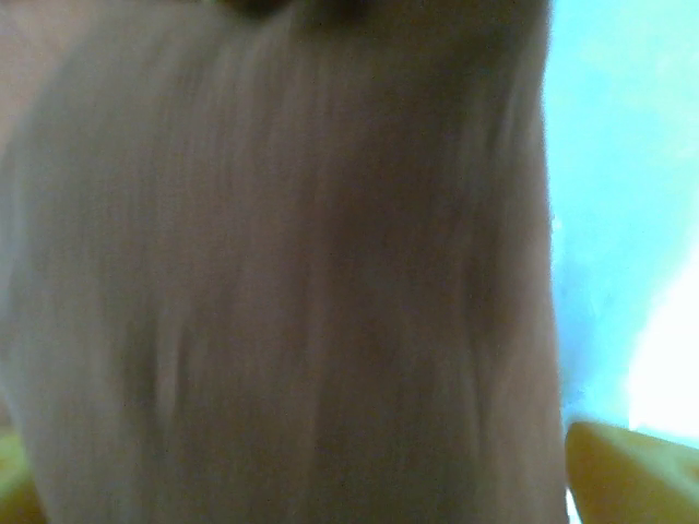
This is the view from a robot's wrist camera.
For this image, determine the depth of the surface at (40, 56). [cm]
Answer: 17.8 centimeters
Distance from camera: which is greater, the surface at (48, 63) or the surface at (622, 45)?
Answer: the surface at (48, 63)
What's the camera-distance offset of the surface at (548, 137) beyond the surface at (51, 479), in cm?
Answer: 5.1 centimeters
